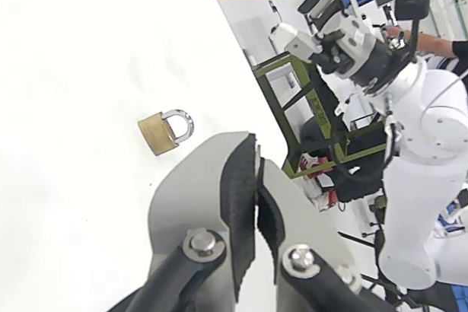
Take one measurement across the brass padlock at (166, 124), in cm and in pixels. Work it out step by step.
Physical size ≈ 4.2 cm
Edge pixels: (160, 112), (176, 146)
Size in the image = √((176 - 160)² + (146 - 112)²) = 38 px
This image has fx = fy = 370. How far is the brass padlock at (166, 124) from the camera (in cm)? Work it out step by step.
Depth = focal length · physical size / size in the image = 370 · 4.2 / 38 = 40.9 cm
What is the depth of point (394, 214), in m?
0.552
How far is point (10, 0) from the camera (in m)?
0.313
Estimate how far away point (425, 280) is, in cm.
60.2
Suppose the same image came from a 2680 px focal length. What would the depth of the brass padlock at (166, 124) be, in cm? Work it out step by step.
Depth = focal length · physical size / size in the image = 2680 · 4.2 / 38 = 296.2 cm
